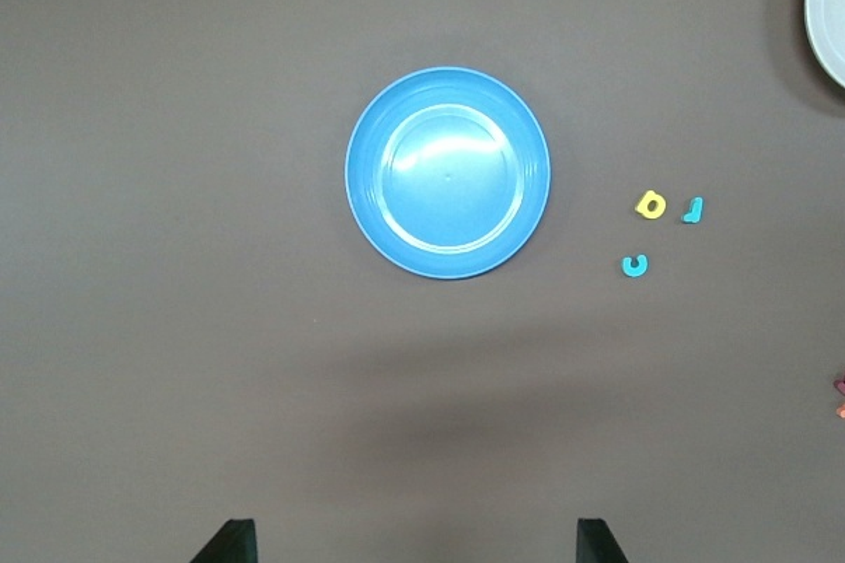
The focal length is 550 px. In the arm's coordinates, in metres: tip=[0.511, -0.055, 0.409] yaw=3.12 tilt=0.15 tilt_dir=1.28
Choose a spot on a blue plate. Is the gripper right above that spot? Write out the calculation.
Blue plate: pixel (446, 157)
Spot straight below the gripper: (458, 291)
Error right in the picture ≈ -0.011 m
Error up in the picture ≈ 0.136 m
Picture right, in the arm's axes = (cos(yaw), sin(yaw)) = (cos(3.12), sin(3.12)) = (-1.000, 0.022)
Picture up, in the arm's axes = (-sin(yaw), cos(yaw)) = (-0.022, -1.000)
Move = error right · picture right + error up · picture up = -0.011 · (-1.000, 0.022) + 0.136 · (-0.022, -1.000) = (0.008, -0.136) m
Goal = tip + move = (0.511, -0.055) + (0.008, -0.136) = (0.519, -0.191) m
Length of the move = √(0.008² + (-0.136)²) = 0.136 m
Lined up (within 0.02 m)? 0.136 ≥ 0.02, so no
